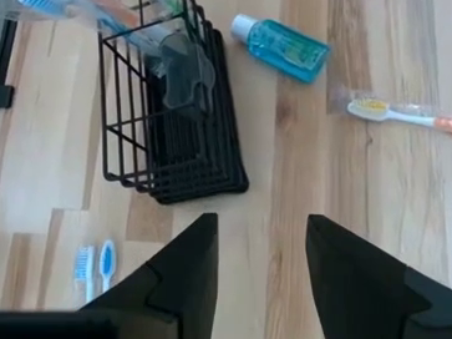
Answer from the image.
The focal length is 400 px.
Input: How far to go forward till I'm level with the small blue bottle in cm?
Output: Roughly 25.8 cm.
Input: Moving forward 30 cm along where it's aimed, does the hand stay short of the blue-bristled toothbrush near (x=84, y=261)?
Output: No.
Input: How far laterally do the gripper fingers have to travel to be aligned with the small blue bottle in cm?
Output: Right 5.0 cm.
